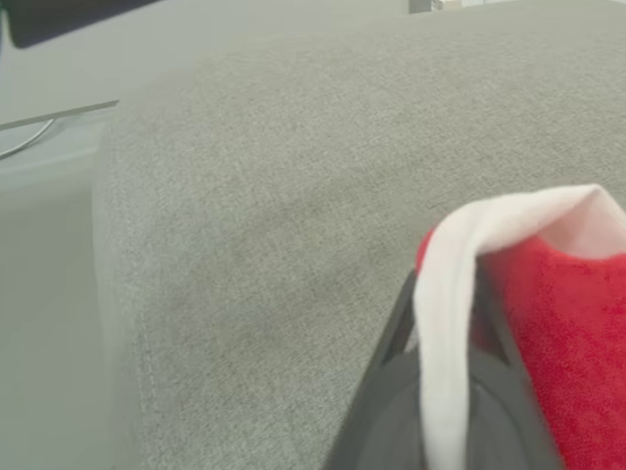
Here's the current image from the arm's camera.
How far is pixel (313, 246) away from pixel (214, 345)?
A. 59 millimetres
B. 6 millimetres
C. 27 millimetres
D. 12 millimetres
A. 59 millimetres
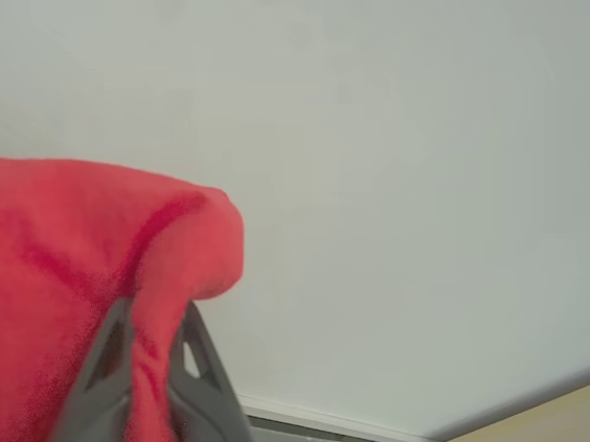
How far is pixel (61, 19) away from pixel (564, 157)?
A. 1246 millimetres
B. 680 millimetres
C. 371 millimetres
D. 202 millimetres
C. 371 millimetres
